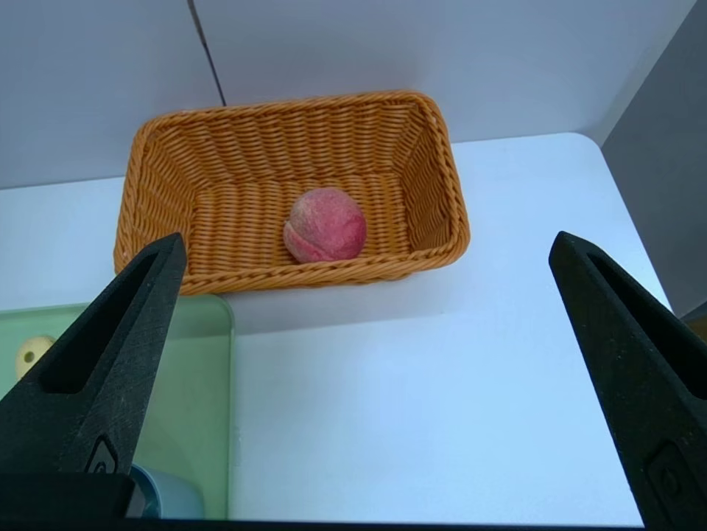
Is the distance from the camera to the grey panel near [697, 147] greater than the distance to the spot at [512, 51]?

Yes.

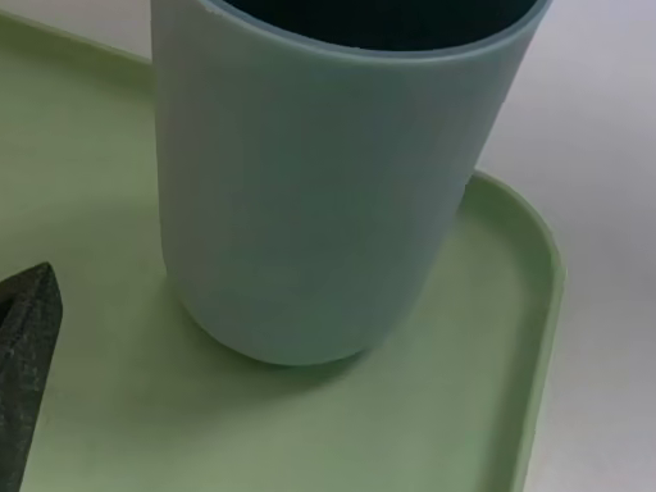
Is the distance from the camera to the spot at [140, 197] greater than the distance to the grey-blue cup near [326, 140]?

Yes.

